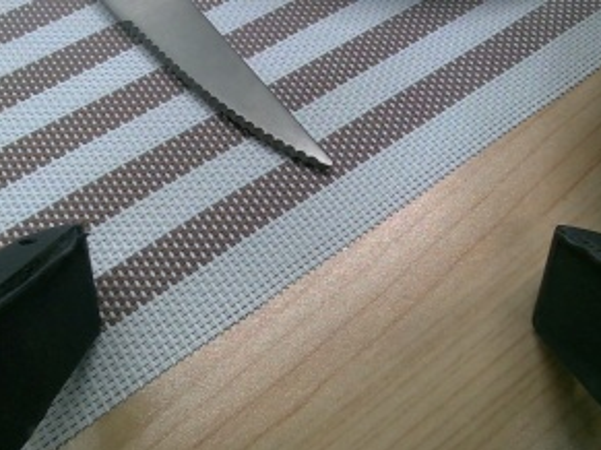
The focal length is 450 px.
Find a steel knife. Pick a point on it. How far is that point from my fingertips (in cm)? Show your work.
Where the fingertips would meet: at (327, 273), depth ~ 11.2 cm
Steel knife: at (222, 79), depth ~ 11.8 cm
Ahead = object depth - fingertip depth = 11.8 - 11.2 = 0.6 cm
Right of the fingertips ~ -2.7 cm
Down from the fingertips ~ -5.1 cm
Straight-line distance = sqrt(ahead**2 + right**2 + down**2) = sqrt(0.6**2 + (-2.7)**2 + (-5.1)**2) = 5.8 cm
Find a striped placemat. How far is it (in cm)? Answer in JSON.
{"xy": [56, 155], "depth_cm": 11.1}
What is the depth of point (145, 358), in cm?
9.1
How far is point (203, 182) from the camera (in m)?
0.108
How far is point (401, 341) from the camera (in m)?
0.093
